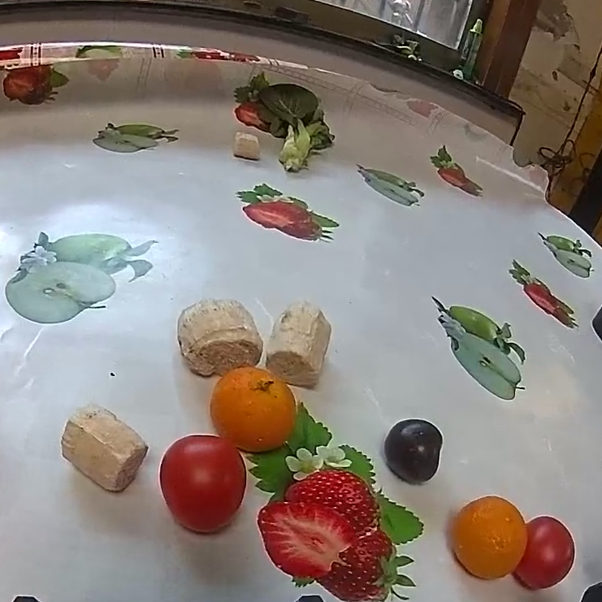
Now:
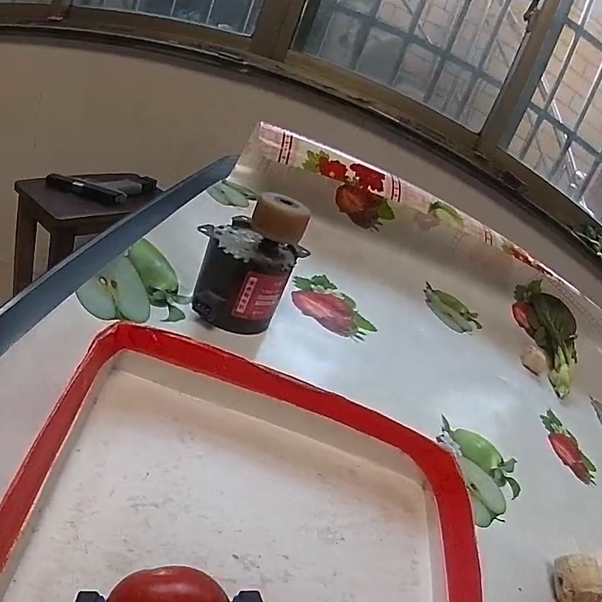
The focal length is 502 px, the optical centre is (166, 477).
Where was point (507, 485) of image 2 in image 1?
[126, 269]
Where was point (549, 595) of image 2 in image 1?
[180, 370]
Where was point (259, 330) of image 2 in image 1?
out of view
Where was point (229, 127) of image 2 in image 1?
out of view
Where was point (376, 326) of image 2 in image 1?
out of view
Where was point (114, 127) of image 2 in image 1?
out of view
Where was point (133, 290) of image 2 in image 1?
out of view
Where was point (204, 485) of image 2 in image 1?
out of view
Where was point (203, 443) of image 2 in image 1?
out of view
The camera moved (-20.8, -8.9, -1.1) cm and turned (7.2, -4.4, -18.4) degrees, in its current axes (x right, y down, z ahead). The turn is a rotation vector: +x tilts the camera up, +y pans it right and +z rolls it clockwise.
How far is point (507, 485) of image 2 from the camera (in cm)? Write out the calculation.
Same point in image 1: (126, 269)
Lens distortion: too large to triangulate
Depth ≈ 29.6 cm
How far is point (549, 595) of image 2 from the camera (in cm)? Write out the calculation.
Same point in image 1: (180, 370)
Lens distortion: too large to triangulate
Depth ≈ 24.4 cm
